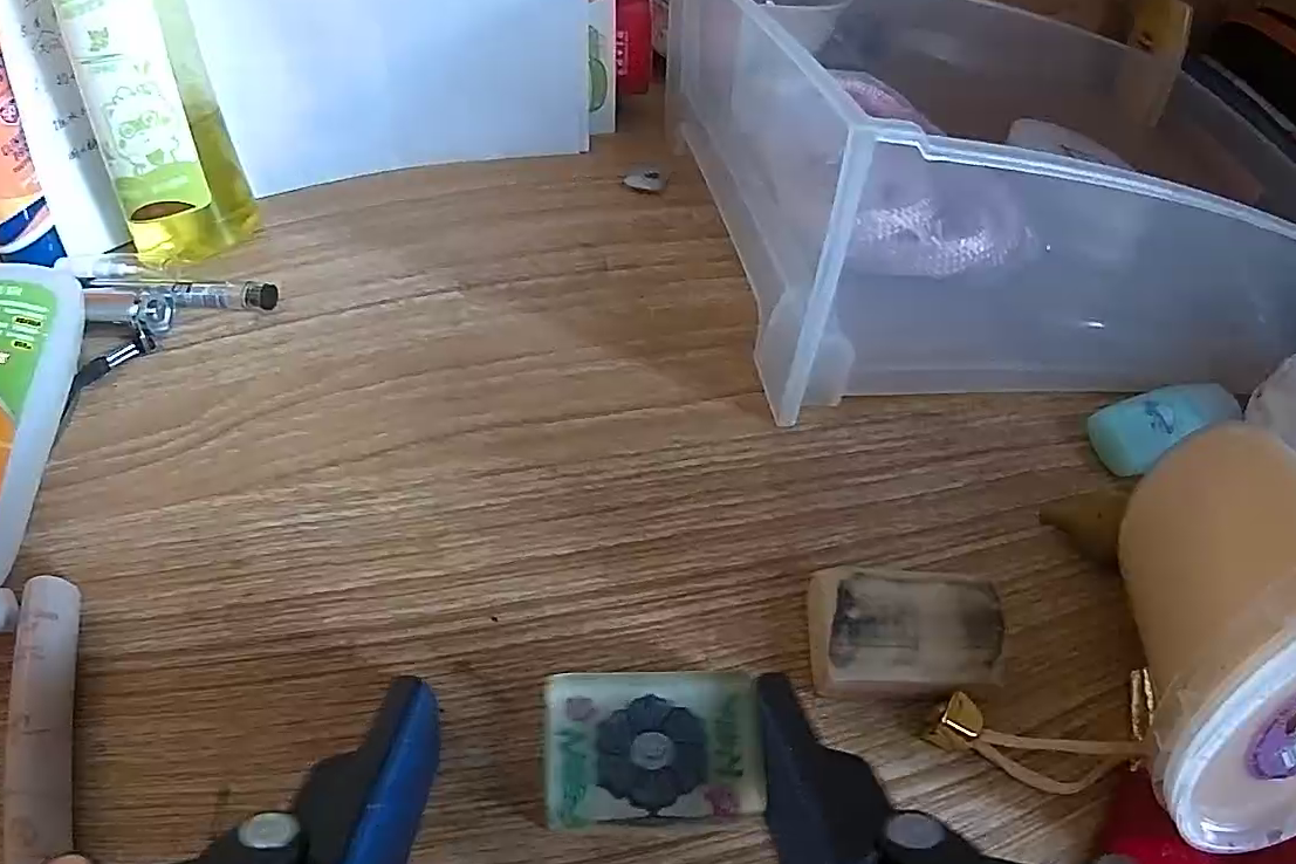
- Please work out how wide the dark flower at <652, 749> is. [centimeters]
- The breadth of the dark flower at <652, 749> is about 1.9cm.
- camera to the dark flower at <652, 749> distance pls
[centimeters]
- The dark flower at <652, 749> appears at a camera distance of 11.2cm.
